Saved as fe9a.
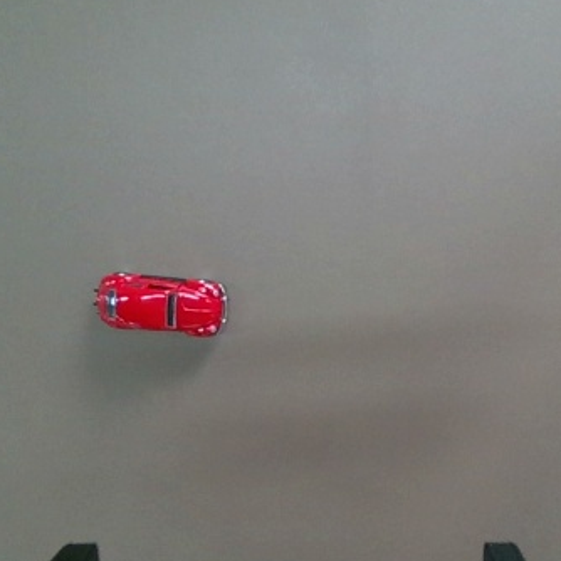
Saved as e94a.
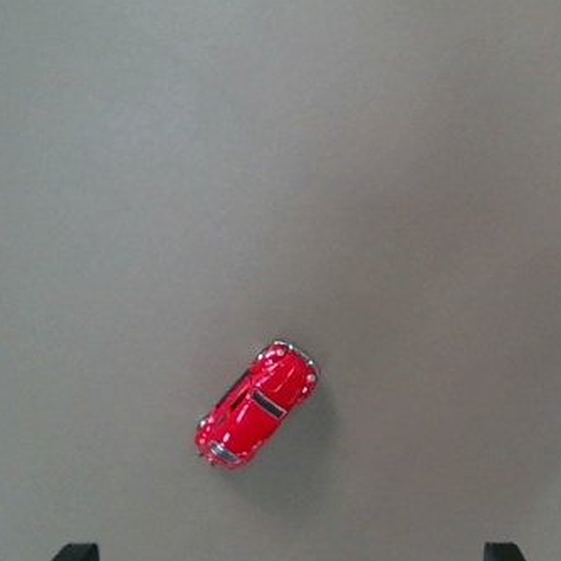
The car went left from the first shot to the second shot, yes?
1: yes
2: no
2: no
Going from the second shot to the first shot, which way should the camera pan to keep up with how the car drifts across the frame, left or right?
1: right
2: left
2: left
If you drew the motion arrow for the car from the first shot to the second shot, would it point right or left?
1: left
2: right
2: right
